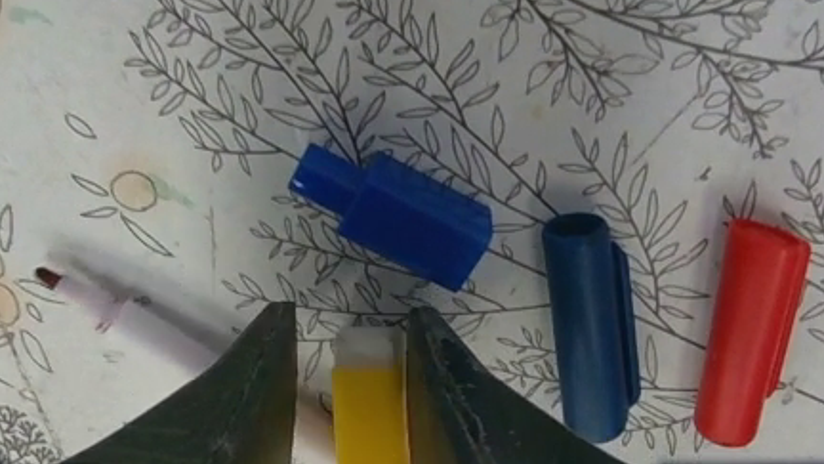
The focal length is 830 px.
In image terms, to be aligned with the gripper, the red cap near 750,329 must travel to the left.
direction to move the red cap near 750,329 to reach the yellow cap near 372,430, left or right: left
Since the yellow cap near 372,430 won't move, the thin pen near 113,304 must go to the right in the image to meet it.
